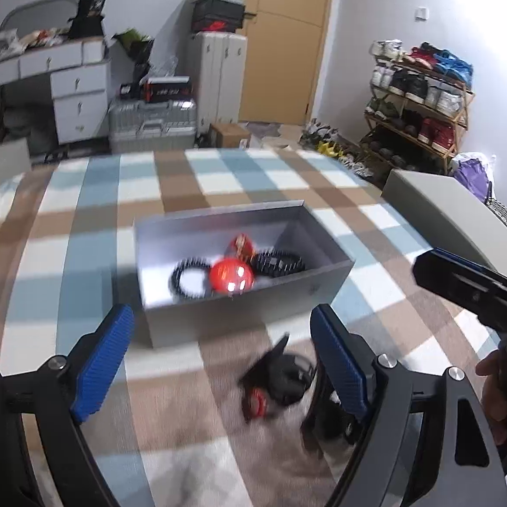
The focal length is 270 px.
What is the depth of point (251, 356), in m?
0.21
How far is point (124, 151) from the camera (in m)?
1.31
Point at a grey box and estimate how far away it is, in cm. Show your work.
Location: (167, 238)
Edges: (233, 206), (255, 327)
Size in the image = √((255 - 233)² + (327 - 206)²) = 123 px
Actual size ≈ 11.5 cm
Distance = focal length × actual size / size in the image = 270 × 11.5 / 123 = 25.2 cm
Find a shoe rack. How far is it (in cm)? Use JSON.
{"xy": [432, 113], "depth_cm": 101.5}
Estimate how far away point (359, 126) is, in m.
1.80
